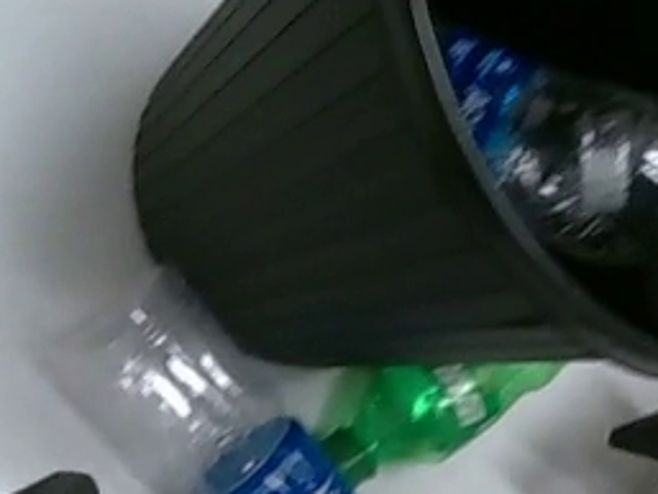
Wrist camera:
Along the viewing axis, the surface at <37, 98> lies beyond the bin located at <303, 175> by 14 centimetres.
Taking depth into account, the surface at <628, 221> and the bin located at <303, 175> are 14 centimetres apart.
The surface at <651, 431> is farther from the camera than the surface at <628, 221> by 14 centimetres.
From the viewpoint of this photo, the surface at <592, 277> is 39 centimetres away.
